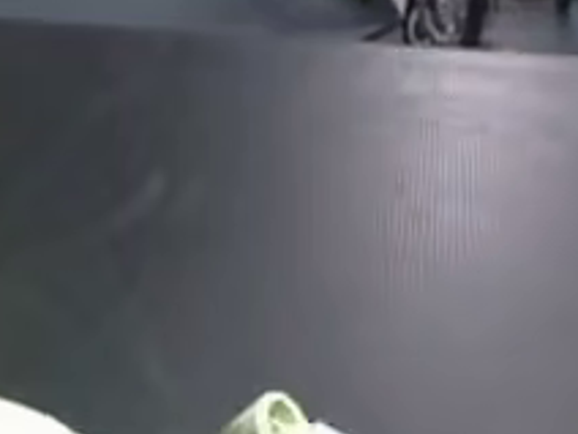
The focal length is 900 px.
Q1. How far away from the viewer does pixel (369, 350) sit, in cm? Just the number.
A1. 28.1

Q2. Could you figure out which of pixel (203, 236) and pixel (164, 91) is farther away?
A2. pixel (164, 91)

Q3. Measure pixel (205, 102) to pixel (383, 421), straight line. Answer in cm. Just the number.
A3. 22.5

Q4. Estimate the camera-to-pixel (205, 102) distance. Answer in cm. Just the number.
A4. 43.6

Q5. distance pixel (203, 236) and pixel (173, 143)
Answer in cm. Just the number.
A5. 8.0

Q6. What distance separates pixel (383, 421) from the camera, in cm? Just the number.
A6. 25.4

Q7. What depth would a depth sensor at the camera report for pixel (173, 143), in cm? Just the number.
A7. 40.1

